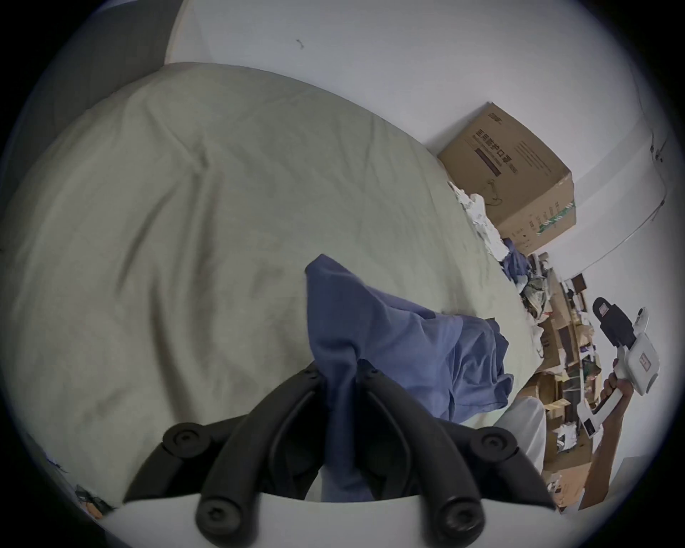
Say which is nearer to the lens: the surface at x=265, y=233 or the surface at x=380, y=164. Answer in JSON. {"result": "surface at x=265, y=233"}
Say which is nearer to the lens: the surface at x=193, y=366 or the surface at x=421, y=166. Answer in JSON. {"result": "surface at x=193, y=366"}
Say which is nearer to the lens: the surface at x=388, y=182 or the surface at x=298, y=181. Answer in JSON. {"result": "surface at x=298, y=181"}
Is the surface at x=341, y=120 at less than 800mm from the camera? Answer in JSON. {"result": true}
